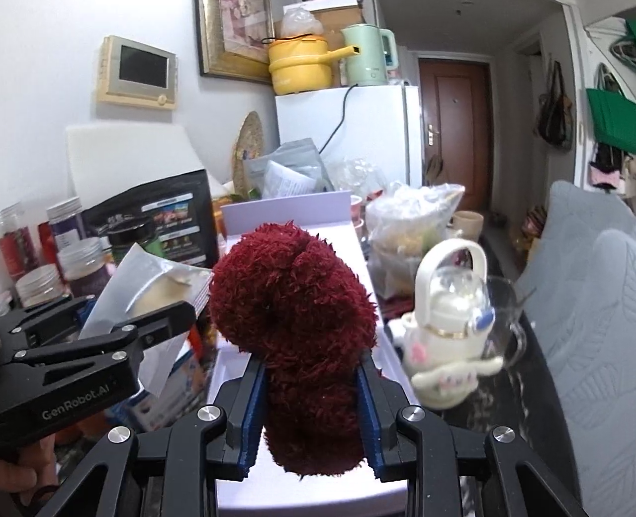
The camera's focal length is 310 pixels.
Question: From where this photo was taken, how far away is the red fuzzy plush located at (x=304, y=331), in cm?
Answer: It's roughly 10.2 cm from the lens.

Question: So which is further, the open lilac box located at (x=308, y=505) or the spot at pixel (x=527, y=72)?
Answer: Looks like the spot at pixel (x=527, y=72).

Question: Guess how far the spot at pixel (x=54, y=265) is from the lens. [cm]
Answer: Estimated at 25.2 cm.

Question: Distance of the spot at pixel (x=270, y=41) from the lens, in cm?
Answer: Maybe 90.2 cm.

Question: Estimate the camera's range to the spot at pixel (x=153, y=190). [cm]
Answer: Looks like 42.8 cm.

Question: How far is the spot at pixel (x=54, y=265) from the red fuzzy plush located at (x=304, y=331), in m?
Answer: About 0.329 m apart.

